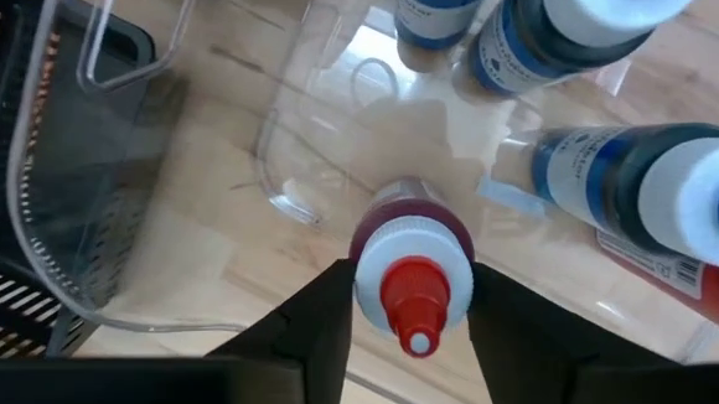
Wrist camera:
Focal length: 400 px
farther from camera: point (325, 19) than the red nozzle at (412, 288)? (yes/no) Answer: Yes.
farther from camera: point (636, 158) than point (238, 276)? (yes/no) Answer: No.
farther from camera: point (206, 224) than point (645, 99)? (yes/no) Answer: Yes.
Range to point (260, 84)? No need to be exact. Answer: 19 cm.
